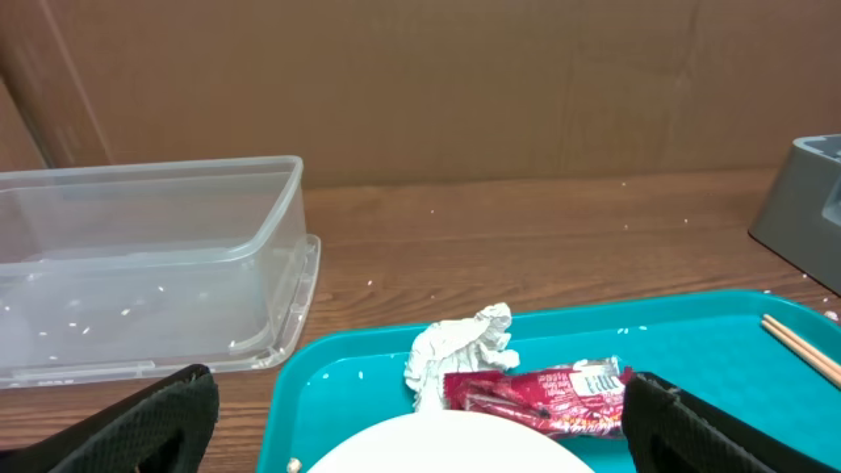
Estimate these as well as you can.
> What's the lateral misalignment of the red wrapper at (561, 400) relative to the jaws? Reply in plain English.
The left/right displacement of the red wrapper at (561, 400) relative to the tool tip is 9.1 cm to the right.
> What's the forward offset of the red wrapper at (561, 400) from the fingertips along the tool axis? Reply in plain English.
Only counting the approach direction, the red wrapper at (561, 400) is forward of the fingertip plane by 12.9 cm.
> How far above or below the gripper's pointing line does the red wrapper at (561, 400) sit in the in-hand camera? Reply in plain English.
Seen from the wrist camera, the red wrapper at (561, 400) sits off the gripper axis vertically, at 14.2 cm down.
